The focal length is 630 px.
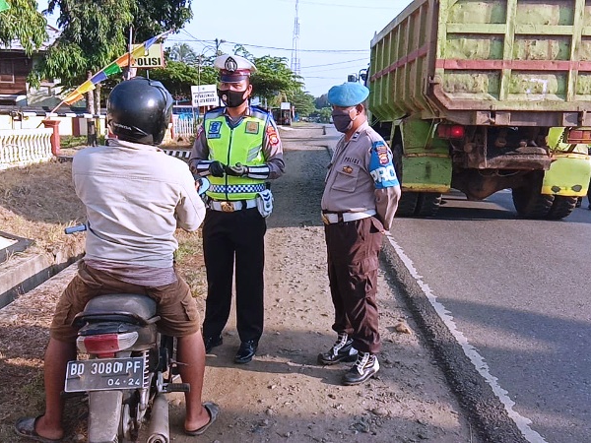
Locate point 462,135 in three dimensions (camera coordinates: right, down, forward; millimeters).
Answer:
(2220, -1146, 8333)

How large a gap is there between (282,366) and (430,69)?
504 centimetres

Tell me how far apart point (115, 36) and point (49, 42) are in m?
6.27

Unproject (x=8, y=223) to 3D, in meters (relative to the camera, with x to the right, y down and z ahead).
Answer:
(-3.46, 0.03, 7.56)

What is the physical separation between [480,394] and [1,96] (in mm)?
36063

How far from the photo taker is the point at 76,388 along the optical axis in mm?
2509

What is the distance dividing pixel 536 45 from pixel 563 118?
991 millimetres

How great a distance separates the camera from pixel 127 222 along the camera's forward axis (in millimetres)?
2724

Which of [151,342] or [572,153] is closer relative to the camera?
[151,342]

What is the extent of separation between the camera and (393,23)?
10.2 m

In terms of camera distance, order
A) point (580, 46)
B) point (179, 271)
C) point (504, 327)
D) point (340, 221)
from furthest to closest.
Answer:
1. point (580, 46)
2. point (179, 271)
3. point (504, 327)
4. point (340, 221)

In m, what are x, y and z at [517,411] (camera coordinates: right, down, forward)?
(1.24, 1.06, 3.50)

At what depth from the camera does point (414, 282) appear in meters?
6.05

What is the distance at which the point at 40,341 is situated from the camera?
398 centimetres

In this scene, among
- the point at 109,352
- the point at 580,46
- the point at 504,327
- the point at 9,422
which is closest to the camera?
the point at 109,352

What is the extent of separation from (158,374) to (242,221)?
1.23m

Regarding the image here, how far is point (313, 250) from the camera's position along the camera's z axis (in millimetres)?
7351

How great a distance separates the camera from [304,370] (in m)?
4.01

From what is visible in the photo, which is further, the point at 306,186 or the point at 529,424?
the point at 306,186

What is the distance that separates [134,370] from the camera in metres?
2.55

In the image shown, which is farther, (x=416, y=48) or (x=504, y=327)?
(x=416, y=48)

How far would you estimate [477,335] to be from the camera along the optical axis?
4697 mm

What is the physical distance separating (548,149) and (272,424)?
22.2ft
